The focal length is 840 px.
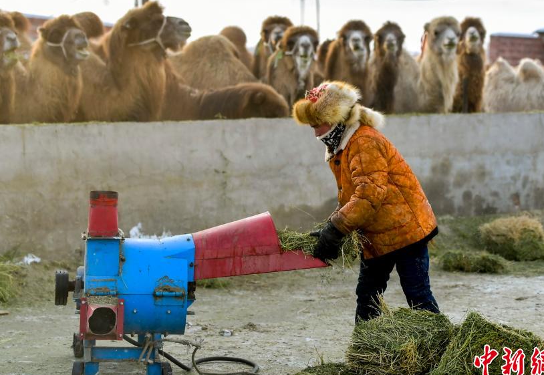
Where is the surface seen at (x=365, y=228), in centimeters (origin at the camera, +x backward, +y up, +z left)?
(-503, -24, -56)

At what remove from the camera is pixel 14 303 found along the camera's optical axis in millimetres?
7463

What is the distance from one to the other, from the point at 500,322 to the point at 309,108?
2.84 meters

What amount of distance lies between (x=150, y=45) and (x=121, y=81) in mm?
605

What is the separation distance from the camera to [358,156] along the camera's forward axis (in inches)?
192

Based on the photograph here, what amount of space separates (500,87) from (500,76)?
11.4 inches

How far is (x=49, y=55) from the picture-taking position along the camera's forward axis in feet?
34.2

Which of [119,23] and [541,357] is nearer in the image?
[541,357]

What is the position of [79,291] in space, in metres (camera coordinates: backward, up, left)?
(-4.96, -0.61, 1.13)

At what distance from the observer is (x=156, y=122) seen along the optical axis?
878 cm

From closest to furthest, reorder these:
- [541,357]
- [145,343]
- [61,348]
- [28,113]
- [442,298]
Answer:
[541,357], [145,343], [61,348], [442,298], [28,113]

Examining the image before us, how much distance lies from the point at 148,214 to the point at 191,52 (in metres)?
5.05

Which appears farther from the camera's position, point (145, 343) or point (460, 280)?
point (460, 280)

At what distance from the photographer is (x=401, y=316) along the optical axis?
15.2ft

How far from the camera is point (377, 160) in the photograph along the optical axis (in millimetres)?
4863

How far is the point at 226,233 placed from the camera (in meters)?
4.96

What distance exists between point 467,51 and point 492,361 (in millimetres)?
11002

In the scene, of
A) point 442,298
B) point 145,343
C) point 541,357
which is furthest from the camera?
point 442,298

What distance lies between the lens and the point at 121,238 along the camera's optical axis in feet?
15.8

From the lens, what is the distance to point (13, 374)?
5.24m

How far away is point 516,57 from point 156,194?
81.4 feet

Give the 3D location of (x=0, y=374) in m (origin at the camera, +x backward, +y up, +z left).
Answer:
(-5.24, -1.16, 1.68)

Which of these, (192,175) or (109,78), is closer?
(192,175)
